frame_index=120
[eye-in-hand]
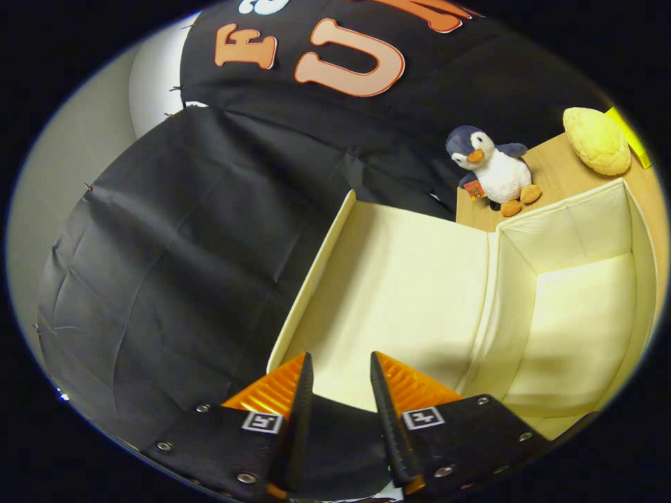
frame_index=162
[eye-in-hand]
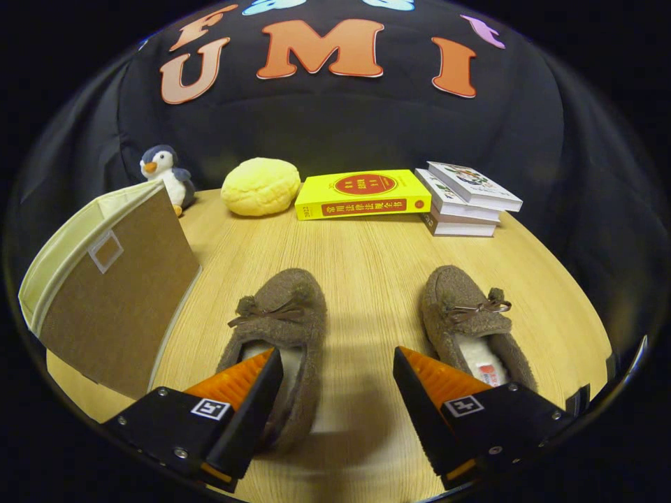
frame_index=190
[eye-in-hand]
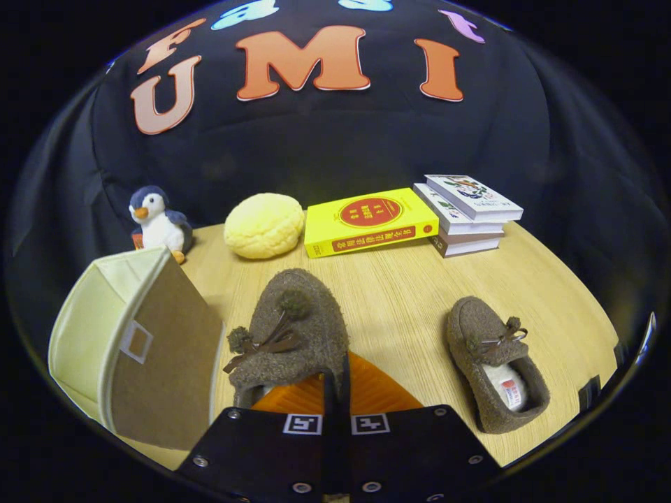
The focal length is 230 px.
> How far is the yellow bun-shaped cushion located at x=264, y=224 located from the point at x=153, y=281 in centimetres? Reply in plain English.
Roughly 24.4 centimetres in a straight line.
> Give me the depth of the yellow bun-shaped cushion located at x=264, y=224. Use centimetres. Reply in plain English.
Estimated at 39.3 centimetres.
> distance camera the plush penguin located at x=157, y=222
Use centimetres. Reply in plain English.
Estimated at 39.8 centimetres.
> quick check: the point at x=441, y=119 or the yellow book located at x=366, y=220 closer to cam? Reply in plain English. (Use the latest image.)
Going with the yellow book located at x=366, y=220.
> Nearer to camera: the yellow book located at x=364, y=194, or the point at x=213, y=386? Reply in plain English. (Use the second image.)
That's the point at x=213, y=386.
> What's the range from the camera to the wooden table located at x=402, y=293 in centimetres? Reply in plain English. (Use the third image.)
It's about 35.1 centimetres away.
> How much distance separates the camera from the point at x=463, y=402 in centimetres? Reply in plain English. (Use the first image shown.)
The depth is 5.9 centimetres.
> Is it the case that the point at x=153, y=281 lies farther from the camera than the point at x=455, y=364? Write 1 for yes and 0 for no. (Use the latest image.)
0
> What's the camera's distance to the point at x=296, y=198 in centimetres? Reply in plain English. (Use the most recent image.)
It's roughly 65.9 centimetres from the lens.
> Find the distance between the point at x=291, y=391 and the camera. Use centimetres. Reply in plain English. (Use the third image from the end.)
Estimated at 8.9 centimetres.
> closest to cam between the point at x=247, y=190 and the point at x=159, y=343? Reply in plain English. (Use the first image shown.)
the point at x=159, y=343
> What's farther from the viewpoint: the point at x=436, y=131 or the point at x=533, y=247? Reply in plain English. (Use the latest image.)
The point at x=436, y=131 is deeper.
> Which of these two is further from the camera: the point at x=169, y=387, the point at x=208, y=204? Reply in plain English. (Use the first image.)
The point at x=208, y=204 is the farther one.
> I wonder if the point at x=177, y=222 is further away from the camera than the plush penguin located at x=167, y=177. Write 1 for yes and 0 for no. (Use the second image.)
0
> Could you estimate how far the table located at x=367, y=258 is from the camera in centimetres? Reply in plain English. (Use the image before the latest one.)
Roughly 35.3 centimetres from the viewpoint.
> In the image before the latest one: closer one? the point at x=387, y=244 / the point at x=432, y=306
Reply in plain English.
The point at x=432, y=306 is nearer.
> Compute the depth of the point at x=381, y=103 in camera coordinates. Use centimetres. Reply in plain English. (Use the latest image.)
Roughly 48.8 centimetres from the viewpoint.
